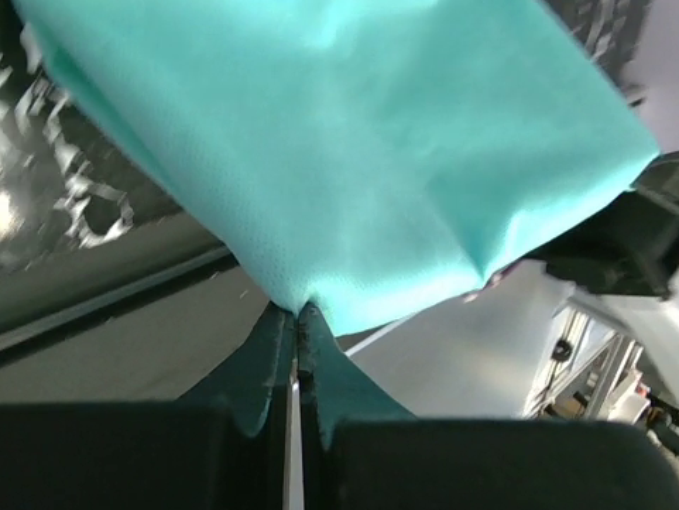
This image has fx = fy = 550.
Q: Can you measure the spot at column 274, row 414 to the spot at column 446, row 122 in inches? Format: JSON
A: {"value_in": 7.2}
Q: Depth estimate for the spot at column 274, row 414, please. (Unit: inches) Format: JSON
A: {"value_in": 2.9}
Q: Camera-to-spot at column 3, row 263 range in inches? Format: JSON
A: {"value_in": 8.5}
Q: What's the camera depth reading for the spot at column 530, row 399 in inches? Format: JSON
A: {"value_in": 36.0}
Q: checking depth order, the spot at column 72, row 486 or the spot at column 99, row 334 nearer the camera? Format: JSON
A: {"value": "spot at column 72, row 486"}
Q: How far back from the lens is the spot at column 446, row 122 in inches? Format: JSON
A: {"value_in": 9.1}
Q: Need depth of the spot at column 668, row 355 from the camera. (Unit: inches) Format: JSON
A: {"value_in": 17.2}
